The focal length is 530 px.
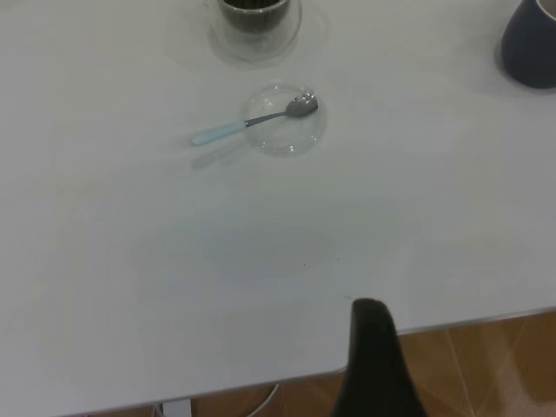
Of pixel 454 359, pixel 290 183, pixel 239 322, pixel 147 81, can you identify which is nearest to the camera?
pixel 239 322

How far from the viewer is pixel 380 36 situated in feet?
2.007

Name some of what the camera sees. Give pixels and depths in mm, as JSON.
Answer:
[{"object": "grey cup", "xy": [531, 43], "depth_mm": 533}, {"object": "cup lid", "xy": [284, 121], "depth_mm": 561}, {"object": "coffee cup", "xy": [254, 24], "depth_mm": 548}, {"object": "blue spoon", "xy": [253, 122], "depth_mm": 560}, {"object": "table", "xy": [173, 286], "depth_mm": 486}]

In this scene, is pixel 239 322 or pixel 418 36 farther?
pixel 418 36

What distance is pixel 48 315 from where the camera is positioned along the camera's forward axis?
0.474 m

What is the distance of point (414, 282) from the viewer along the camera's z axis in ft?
1.597

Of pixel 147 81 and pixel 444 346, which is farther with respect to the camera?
pixel 444 346

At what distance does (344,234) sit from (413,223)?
0.068 meters

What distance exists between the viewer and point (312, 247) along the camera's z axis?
1.646 ft

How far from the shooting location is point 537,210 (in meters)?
0.517

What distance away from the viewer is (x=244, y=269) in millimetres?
492

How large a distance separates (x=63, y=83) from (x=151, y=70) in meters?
0.094

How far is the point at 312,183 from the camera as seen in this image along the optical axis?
53.0cm

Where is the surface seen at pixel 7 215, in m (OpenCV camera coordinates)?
(-0.265, 0.000, 0.516)

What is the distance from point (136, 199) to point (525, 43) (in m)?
0.418

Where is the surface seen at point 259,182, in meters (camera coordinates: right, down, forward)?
(-0.025, -0.032, 0.531)

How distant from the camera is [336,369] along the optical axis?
0.094m

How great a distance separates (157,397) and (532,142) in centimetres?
43.7
